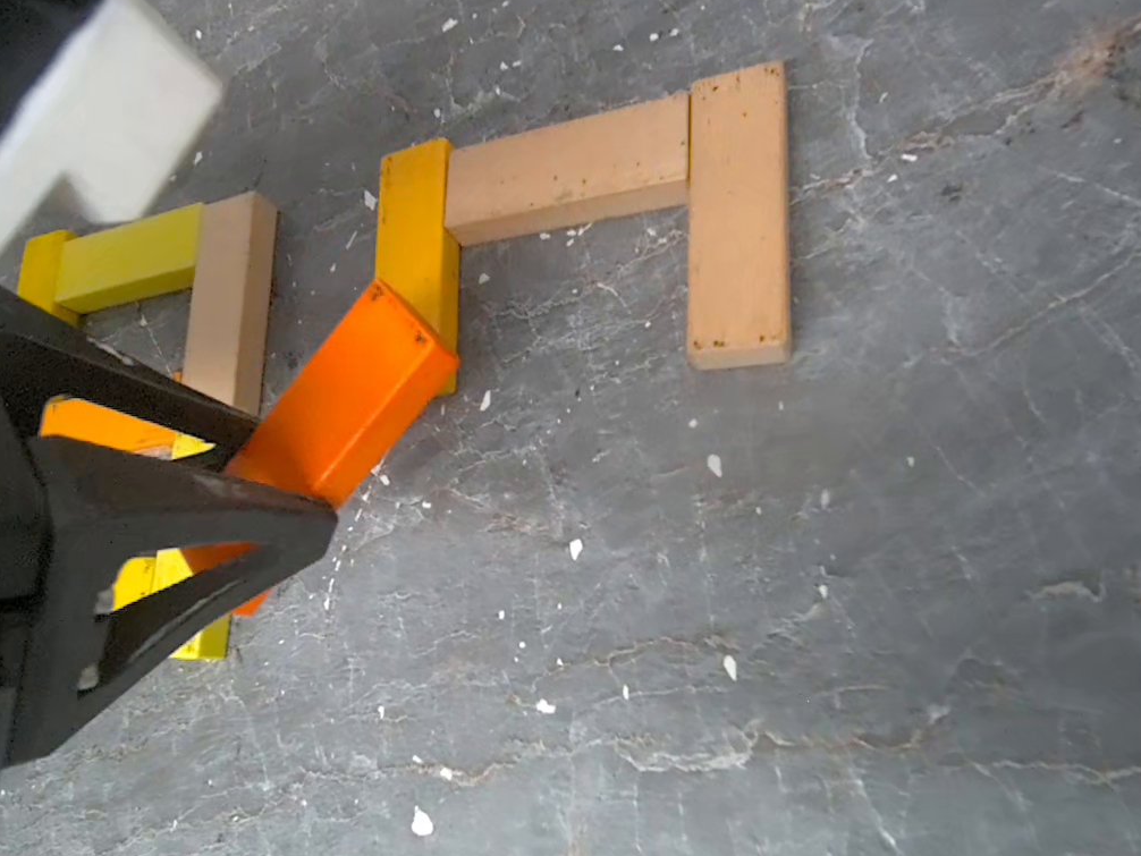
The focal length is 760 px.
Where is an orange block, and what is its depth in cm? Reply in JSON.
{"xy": [379, 370], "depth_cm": 19.6}
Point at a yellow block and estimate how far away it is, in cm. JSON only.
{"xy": [416, 252], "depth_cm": 28.1}
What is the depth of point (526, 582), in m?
0.25
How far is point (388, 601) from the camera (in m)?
0.27
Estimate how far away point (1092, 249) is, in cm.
20.9
